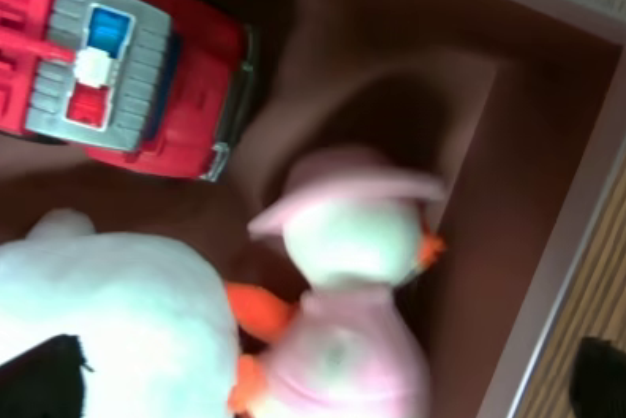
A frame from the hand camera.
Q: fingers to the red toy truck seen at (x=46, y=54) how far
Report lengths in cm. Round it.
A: about 10 centimeters
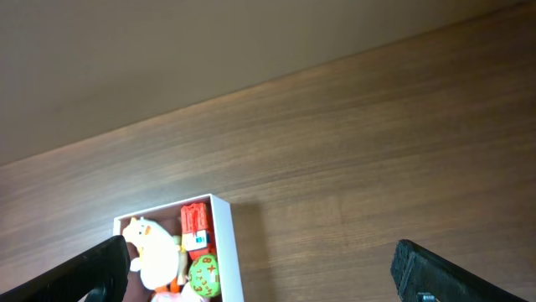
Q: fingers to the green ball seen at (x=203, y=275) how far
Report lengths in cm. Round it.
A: about 36 centimeters
